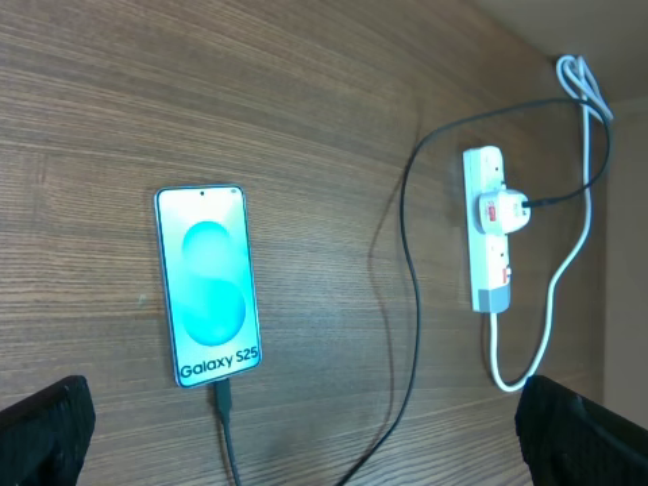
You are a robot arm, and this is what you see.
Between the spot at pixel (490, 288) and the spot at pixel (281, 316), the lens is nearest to the spot at pixel (281, 316).
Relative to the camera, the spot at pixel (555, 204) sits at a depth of 71.6 cm.
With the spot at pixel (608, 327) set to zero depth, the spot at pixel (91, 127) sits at -54.3 cm.
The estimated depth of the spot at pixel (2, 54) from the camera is 25.6 cm.
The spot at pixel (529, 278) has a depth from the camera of 65.6 cm.
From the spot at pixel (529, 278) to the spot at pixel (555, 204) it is 14.7 cm.
